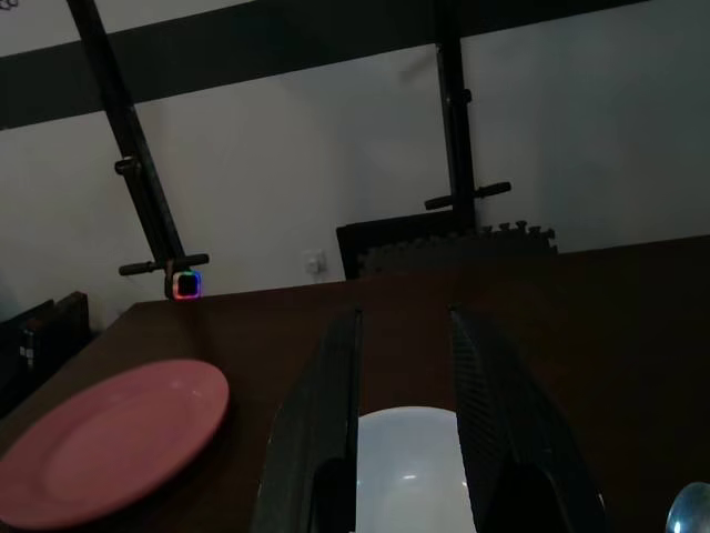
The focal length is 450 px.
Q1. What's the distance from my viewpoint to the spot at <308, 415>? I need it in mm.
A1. I'd say 71 mm.

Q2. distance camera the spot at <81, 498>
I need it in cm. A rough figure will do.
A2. The spot at <81, 498> sits about 39 cm away.

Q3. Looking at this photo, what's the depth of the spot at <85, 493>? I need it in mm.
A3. About 389 mm from the camera.

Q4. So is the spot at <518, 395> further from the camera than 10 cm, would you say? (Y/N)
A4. N

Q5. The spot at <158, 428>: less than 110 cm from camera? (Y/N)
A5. Y

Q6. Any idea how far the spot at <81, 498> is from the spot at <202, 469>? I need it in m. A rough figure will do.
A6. Approximately 0.11 m.

